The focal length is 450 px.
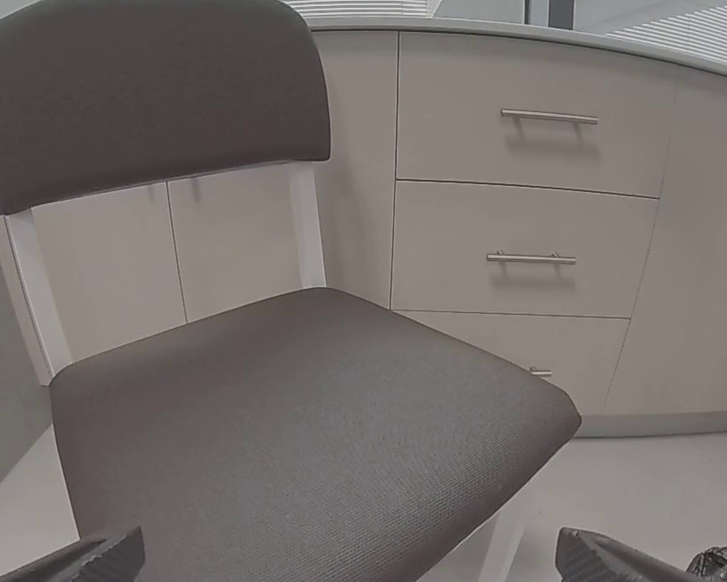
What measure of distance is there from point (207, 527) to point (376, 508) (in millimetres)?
100

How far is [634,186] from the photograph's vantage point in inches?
26.57

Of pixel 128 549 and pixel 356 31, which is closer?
pixel 128 549

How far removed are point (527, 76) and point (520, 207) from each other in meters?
0.201

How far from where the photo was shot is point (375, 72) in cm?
62.9

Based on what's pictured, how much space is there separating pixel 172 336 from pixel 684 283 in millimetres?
849

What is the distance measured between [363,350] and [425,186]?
1.184 ft

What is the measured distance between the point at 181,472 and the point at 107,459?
0.207ft

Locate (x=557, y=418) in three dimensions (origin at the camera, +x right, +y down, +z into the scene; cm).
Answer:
(15.4, 10.0, 33.4)

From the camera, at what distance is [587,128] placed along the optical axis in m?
0.644

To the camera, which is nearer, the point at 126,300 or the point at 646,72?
the point at 646,72

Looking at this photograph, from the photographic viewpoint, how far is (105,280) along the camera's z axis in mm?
770

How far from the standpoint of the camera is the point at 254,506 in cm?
24.6

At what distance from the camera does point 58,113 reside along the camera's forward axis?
34.3cm

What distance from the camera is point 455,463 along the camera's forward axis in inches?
11.17

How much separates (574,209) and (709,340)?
16.95 inches

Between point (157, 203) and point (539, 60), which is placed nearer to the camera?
point (539, 60)

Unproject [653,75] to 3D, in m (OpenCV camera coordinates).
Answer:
(0.455, -0.341, 0.603)

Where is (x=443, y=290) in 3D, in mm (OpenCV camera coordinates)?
(137, -2, 763)

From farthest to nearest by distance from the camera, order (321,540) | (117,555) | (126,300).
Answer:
(126,300) > (321,540) > (117,555)

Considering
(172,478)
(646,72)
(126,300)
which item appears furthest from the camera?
(126,300)

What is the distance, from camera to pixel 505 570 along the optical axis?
462 mm

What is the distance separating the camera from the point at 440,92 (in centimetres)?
63.6
